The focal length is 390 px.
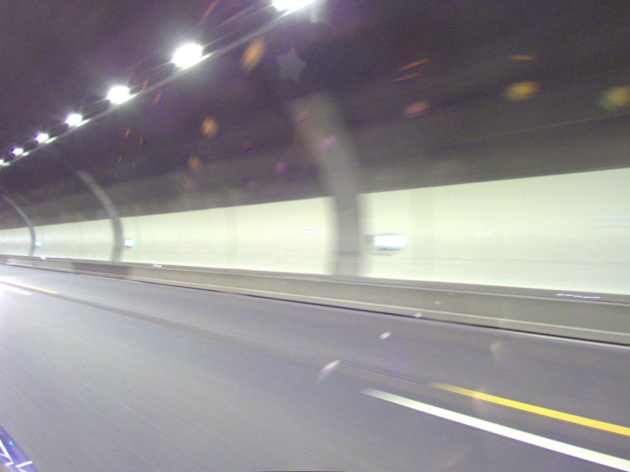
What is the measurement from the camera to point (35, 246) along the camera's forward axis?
39482 millimetres

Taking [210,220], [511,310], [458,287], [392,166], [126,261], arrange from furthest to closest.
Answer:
[126,261], [210,220], [392,166], [458,287], [511,310]

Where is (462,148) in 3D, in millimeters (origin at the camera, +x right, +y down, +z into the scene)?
(4200, -2432, 11316)

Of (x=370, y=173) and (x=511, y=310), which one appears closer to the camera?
(x=511, y=310)

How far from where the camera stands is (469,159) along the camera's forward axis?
1145 centimetres

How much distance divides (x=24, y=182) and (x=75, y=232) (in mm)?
5361

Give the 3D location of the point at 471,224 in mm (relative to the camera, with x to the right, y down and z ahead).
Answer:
(4707, -332, 11988)

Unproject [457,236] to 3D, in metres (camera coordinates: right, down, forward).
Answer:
(4.38, 0.02, 12.26)

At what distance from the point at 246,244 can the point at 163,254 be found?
24.6ft

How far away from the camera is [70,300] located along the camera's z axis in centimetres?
1040

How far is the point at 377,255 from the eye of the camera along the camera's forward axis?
1398 cm

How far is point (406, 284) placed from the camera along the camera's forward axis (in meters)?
13.0

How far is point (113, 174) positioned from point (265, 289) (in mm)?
17973

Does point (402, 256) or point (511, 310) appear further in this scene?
point (402, 256)

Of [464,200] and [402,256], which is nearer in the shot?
[464,200]

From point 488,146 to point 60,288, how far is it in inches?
561

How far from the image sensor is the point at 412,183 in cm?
1284

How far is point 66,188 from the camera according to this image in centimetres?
2840

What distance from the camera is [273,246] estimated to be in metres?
17.4

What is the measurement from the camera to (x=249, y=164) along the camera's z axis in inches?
650

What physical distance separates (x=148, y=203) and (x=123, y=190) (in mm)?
2295

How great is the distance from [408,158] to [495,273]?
4.25 m

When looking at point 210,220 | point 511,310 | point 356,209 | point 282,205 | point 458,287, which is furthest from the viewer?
point 210,220
